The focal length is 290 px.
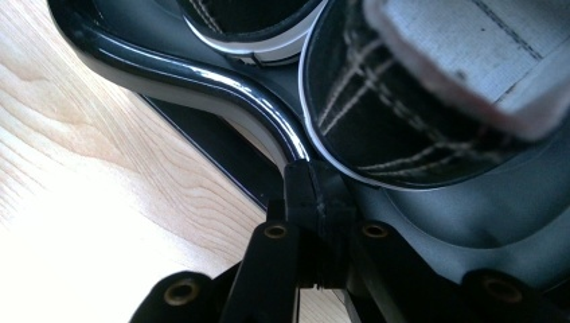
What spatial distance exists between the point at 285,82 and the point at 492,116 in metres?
0.08

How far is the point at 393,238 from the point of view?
0.225 ft

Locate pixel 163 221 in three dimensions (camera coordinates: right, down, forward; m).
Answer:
(-0.087, 0.043, 0.210)

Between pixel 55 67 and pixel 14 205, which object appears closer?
pixel 14 205

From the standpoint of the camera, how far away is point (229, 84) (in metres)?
0.11

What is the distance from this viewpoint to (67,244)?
7.81 inches

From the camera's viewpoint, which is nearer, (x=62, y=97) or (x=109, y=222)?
(x=109, y=222)

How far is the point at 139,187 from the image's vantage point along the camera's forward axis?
0.703 feet

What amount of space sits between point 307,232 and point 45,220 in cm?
21.2

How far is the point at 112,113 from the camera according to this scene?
0.23 metres

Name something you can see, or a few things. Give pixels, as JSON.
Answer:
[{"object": "shoe", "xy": [403, 121]}]

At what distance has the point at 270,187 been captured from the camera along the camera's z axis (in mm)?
216

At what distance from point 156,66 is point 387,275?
0.349 ft

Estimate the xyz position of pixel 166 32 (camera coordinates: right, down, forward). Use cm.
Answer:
(-6.1, -6.6, 14.9)

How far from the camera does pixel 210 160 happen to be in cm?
22.3

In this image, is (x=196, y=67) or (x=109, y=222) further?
(x=109, y=222)

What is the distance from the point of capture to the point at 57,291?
0.19m

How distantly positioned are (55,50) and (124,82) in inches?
6.98
